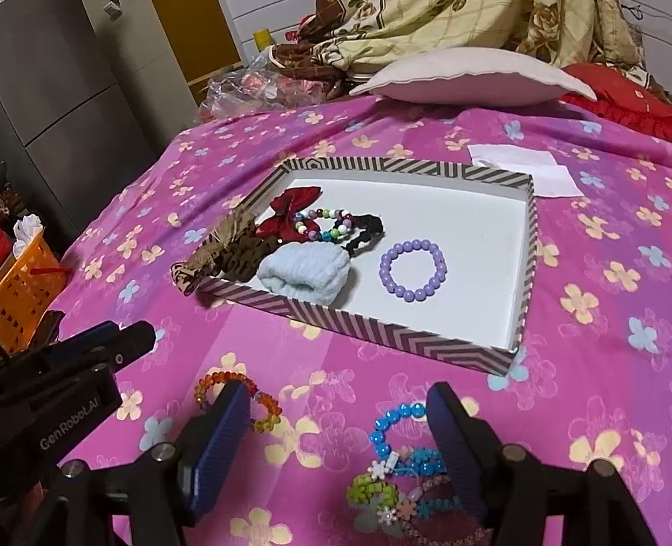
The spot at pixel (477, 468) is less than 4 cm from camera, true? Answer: no
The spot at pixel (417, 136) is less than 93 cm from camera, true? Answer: yes
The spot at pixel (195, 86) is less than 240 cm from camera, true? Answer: yes
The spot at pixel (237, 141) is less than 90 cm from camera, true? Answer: yes
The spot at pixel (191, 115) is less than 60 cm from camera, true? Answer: no
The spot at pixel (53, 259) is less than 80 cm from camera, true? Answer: yes
